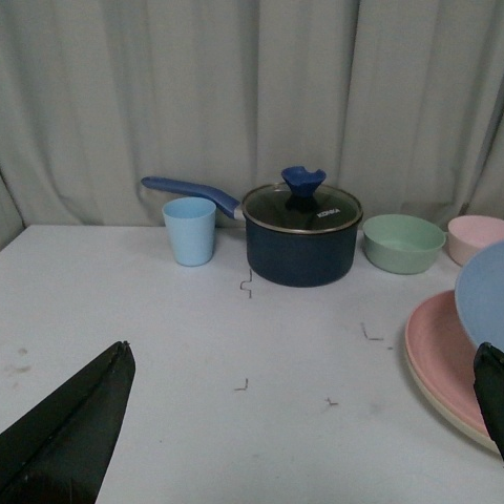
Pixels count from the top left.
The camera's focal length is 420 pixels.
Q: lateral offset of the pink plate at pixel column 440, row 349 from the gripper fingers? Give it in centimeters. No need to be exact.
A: 19 centimeters right.
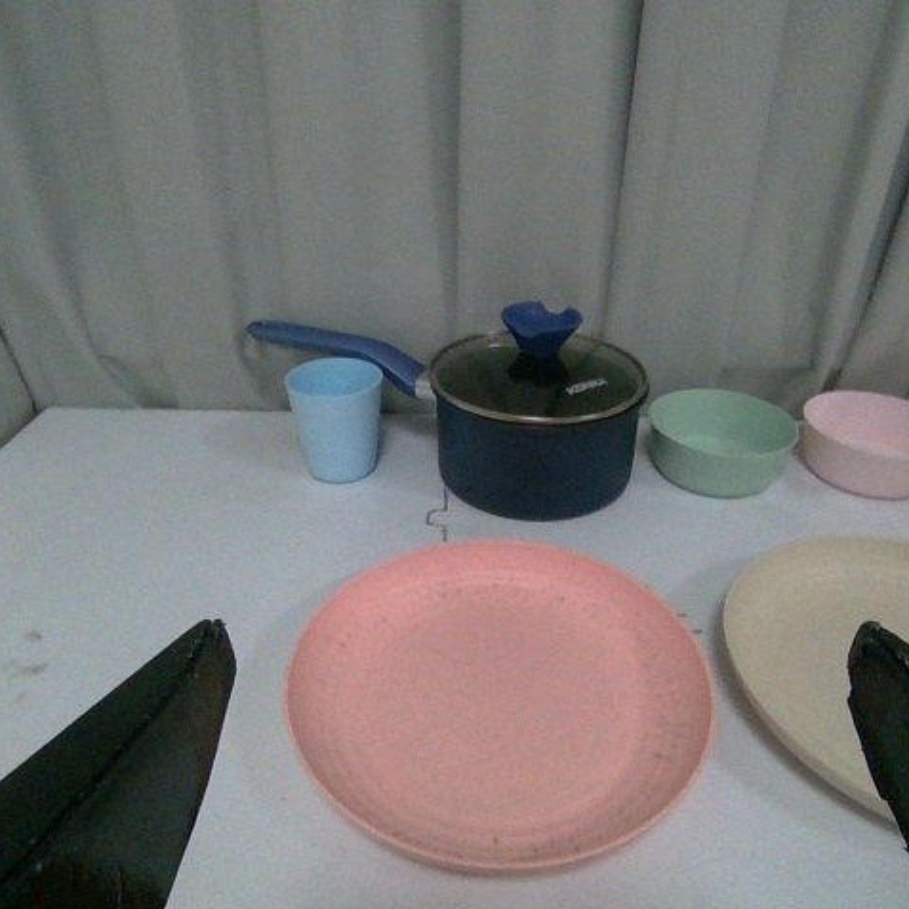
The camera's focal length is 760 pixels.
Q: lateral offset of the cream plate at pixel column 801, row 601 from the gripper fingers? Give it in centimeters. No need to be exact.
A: 21 centimeters right.
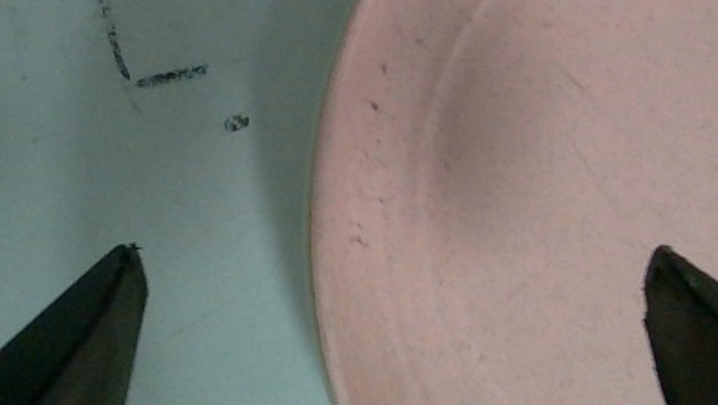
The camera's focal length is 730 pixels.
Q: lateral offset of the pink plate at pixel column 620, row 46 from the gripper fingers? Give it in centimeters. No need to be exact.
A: 7 centimeters right.
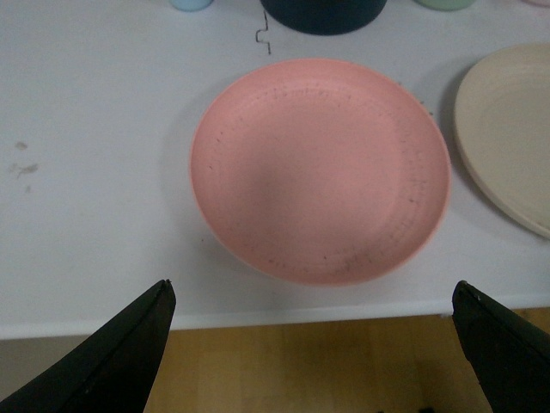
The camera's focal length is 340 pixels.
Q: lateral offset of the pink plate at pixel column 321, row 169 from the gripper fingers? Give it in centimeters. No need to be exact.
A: 4 centimeters right.
